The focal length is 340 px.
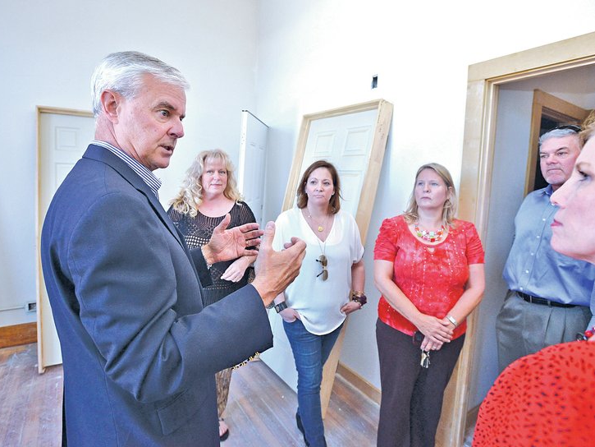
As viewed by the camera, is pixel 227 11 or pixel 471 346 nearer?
pixel 471 346

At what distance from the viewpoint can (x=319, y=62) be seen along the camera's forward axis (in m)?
2.93

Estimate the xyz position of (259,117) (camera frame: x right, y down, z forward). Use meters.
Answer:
(-0.43, -1.22, 3.93)

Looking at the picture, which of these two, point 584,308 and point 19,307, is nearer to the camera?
point 584,308

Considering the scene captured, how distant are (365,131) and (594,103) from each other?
56.4 inches

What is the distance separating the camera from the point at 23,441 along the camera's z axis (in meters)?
2.06

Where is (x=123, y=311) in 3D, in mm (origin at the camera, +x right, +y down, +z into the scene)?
(-329, 166, 650)

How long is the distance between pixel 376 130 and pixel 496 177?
78cm

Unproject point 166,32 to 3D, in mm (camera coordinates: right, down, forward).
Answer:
(-1308, -1904, 3415)

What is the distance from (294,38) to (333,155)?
1.47 metres

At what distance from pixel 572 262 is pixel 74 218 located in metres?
2.00

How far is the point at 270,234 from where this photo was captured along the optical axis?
91cm

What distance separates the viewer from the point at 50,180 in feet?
9.86

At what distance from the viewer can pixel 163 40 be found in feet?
11.2

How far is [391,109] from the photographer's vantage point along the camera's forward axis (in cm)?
226

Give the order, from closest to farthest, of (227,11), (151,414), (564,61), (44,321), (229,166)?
(151,414) < (564,61) < (229,166) < (44,321) < (227,11)

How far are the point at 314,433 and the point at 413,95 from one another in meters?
2.08

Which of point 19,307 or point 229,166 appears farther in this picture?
point 19,307

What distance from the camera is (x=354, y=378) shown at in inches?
101

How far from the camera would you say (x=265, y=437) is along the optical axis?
82.6 inches

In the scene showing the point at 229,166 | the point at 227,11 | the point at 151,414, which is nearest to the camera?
the point at 151,414

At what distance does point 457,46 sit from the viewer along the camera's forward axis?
187cm

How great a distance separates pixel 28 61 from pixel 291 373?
339 cm
